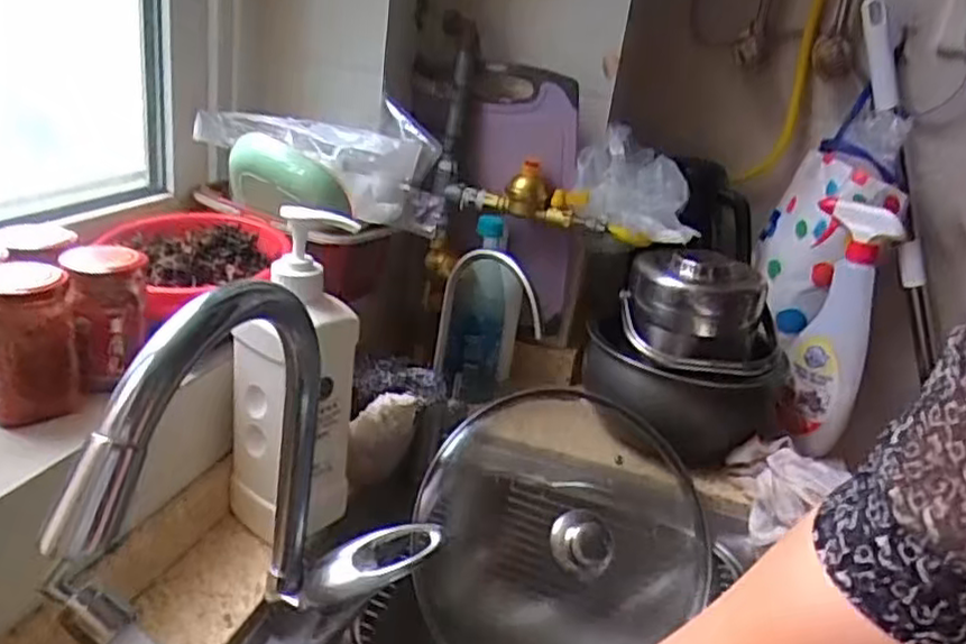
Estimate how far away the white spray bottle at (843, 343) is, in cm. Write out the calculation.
Edges: (867, 204), (799, 449)
Actual span ≈ 30.4 cm
Span in the image = √((867 − 799)² + (449 − 204)²) = 254 px
Focal length ≈ 760 px
Depth = focal length × actual span / span in the image = 760 × 30.4 / 254 = 91.0 cm
